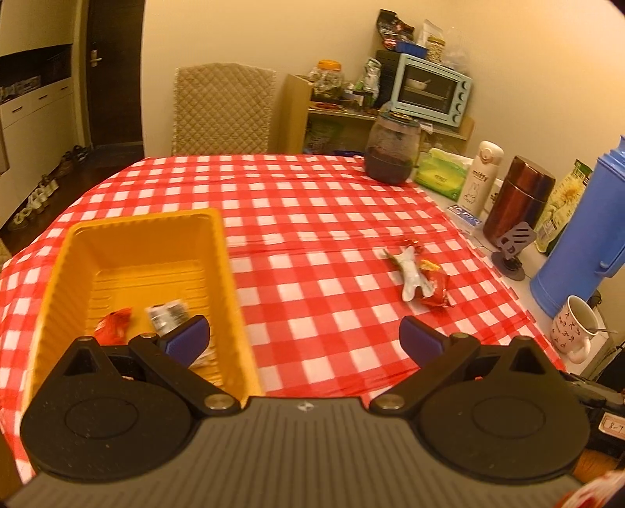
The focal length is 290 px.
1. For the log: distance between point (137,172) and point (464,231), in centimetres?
About 72.9 cm.
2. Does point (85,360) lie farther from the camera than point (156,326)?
No.
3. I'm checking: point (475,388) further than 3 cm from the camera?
Yes.
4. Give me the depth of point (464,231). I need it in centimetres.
About 55.1 cm.
